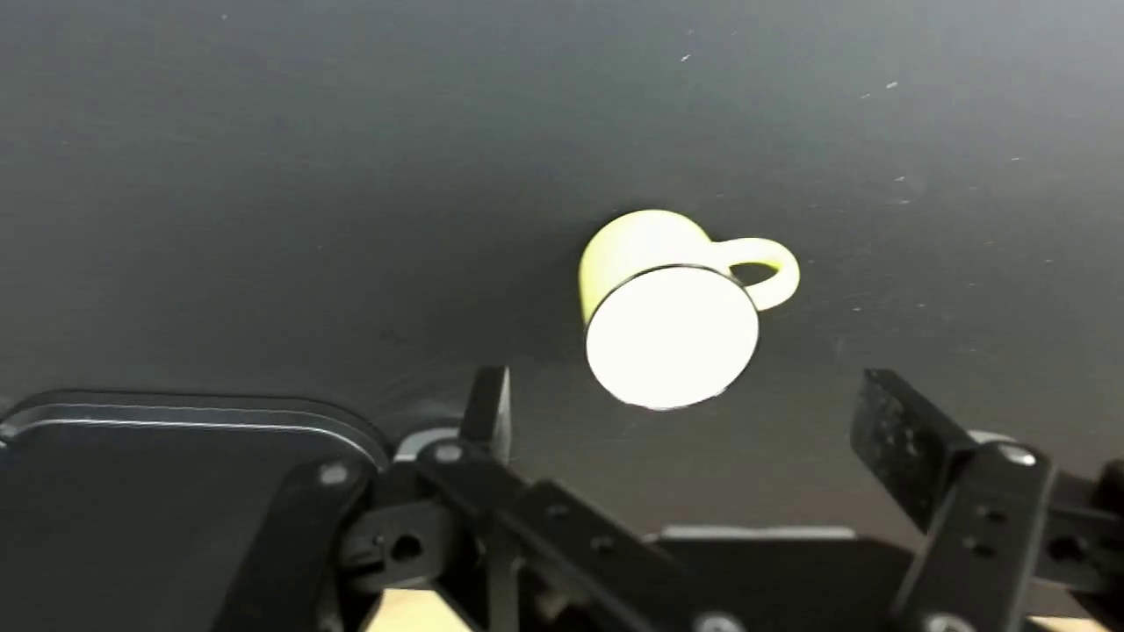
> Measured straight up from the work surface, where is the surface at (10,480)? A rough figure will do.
It's 2 inches up.
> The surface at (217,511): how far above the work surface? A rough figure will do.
Its height is 3 inches.
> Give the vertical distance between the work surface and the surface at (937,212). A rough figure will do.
It's 0 inches up.
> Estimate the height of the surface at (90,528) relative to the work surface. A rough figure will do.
Its height is 3 inches.
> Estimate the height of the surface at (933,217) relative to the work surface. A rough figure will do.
It's 0 inches up.
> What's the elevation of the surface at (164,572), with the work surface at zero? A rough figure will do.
It's 5 inches up.
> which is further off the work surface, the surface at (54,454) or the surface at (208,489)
The surface at (208,489) is higher.
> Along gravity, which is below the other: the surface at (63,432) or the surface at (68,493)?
It's the surface at (63,432).
